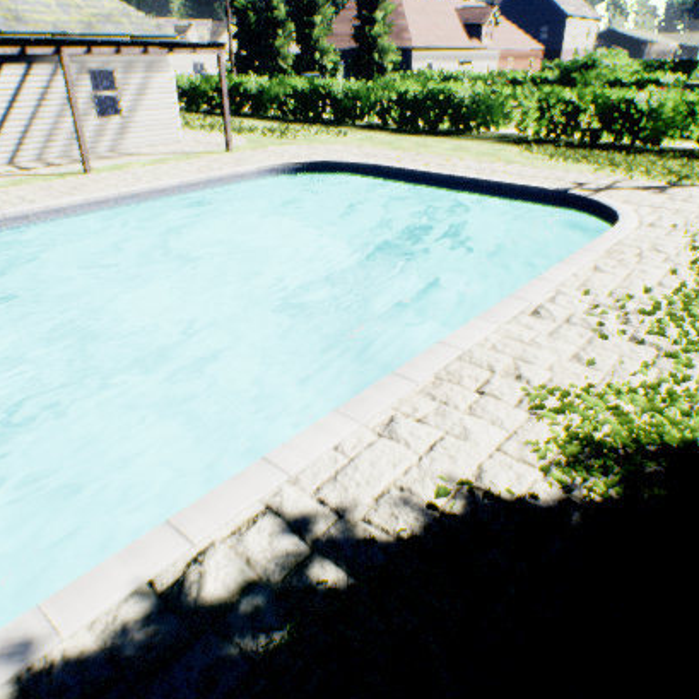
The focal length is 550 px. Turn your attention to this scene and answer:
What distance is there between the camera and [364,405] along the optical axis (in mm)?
4846

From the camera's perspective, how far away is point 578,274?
7.79m

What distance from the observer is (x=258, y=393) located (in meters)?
9.86

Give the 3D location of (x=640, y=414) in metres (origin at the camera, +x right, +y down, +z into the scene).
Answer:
(2.50, 0.55, 4.72)

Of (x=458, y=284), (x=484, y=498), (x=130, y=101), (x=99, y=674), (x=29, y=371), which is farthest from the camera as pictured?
(x=130, y=101)

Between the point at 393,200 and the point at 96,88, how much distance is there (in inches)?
413

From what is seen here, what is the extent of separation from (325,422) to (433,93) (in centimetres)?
2055

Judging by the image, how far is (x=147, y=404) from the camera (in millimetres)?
9439

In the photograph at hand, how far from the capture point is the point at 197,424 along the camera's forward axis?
29.3ft

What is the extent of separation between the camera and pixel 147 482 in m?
7.65

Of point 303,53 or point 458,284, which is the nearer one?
point 458,284

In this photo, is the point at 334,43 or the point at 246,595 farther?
the point at 334,43

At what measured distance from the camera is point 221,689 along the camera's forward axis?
9.09 feet

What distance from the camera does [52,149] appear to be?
16.7 metres

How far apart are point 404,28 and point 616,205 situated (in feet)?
135

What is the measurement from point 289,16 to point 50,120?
43928 mm

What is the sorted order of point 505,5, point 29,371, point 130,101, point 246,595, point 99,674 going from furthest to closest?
point 505,5 > point 130,101 > point 29,371 > point 246,595 > point 99,674

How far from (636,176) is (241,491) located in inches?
554

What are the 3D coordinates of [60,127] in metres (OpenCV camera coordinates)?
(-8.91, -6.89, 16.66)

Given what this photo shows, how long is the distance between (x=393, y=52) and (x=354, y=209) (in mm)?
33006

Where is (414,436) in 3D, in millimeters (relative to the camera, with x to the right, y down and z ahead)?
(536, 708, 4525)

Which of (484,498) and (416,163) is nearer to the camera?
(484,498)

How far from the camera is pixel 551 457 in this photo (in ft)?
14.1
